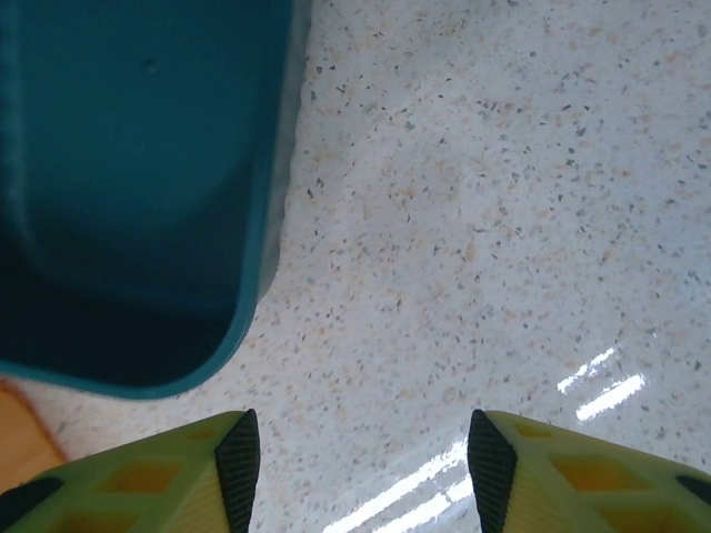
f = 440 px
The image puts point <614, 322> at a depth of 0.190 m.
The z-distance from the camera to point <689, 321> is 0.185 m.
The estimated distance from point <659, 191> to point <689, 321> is 0.058 m.
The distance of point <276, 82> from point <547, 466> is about 0.115 m.
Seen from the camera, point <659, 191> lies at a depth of 0.176 m.
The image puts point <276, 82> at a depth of 0.125 m.
